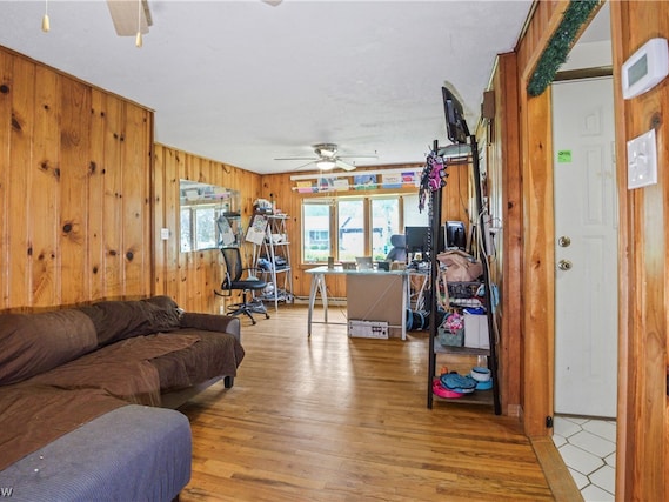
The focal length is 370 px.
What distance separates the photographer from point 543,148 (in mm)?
2075

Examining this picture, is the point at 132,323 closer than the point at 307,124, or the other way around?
the point at 132,323

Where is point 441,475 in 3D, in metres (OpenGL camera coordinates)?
(0.51, -1.08, -1.79)

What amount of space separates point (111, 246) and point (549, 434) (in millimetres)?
3226

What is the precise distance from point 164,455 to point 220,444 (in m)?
0.74

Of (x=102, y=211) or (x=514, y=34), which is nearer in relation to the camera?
(x=514, y=34)

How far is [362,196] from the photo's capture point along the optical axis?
6407 mm

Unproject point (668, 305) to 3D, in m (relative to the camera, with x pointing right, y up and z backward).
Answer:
(0.74, -0.12, -0.85)

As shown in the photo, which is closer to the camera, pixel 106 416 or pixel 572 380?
pixel 106 416

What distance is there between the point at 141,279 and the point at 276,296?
9.91 feet

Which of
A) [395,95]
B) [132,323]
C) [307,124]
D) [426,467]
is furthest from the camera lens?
[307,124]

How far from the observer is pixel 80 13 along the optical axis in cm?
179

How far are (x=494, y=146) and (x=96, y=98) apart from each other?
117 inches

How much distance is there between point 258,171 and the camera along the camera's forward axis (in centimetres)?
652

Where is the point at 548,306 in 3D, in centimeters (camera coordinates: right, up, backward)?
(117, -30, -208)

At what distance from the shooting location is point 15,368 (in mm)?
1797

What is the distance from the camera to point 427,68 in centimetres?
262

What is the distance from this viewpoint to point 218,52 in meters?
2.22

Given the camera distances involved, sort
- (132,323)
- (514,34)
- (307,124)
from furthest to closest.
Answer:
(307,124)
(132,323)
(514,34)

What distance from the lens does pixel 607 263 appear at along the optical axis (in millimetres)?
2265

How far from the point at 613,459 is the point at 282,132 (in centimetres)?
375

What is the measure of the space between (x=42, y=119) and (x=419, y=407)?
3134 millimetres

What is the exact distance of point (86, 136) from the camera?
2.61 metres
